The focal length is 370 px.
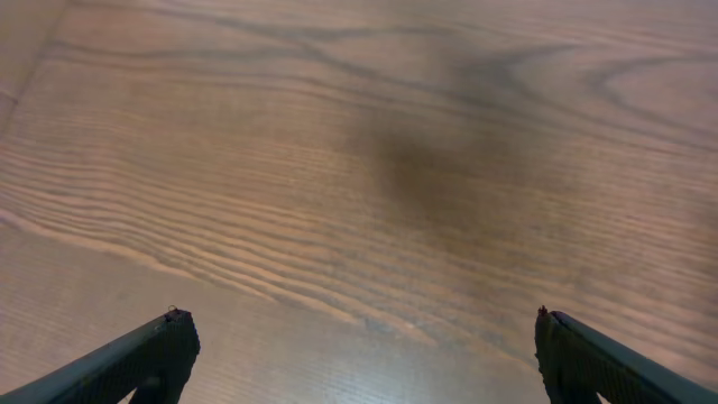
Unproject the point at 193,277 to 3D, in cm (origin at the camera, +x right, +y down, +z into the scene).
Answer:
(-15.2, 6.7, 32.6)

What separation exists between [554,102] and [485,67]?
0.069 metres

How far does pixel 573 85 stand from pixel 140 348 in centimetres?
36.5

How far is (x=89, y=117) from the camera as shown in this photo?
39.4 centimetres

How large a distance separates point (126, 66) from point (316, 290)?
33.5 centimetres

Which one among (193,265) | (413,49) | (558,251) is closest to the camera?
(558,251)

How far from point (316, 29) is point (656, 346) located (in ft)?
1.322

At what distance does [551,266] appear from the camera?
0.285 m

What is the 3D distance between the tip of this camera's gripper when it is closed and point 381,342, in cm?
20.9

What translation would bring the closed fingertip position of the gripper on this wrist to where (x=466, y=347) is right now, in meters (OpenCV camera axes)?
(0.081, 0.077, 0.183)

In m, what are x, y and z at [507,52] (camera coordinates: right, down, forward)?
(0.137, -0.141, 0.339)

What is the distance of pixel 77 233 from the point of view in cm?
35.6

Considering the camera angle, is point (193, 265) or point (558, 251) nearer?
point (558, 251)

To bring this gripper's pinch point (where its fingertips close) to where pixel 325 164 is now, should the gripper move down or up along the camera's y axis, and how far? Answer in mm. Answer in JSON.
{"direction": "up", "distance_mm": 69}

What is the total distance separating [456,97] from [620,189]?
0.513 feet

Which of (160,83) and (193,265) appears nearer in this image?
(193,265)

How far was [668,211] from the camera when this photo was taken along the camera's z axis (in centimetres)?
28.3

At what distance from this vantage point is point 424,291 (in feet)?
0.964

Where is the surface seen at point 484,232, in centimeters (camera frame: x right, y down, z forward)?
(10.0, 2.5, 29.9)

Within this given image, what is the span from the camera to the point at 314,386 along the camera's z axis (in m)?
0.287

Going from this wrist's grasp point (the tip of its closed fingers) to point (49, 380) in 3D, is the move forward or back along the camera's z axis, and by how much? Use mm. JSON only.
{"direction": "back", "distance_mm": 35}

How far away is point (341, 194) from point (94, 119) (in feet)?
0.958

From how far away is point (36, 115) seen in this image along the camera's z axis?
40.6cm

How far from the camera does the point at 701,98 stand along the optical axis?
11.88 inches

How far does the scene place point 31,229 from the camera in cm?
36.6

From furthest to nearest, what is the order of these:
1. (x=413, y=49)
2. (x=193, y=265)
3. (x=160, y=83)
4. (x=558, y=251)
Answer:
1. (x=160, y=83)
2. (x=413, y=49)
3. (x=193, y=265)
4. (x=558, y=251)

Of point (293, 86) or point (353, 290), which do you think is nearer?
point (353, 290)
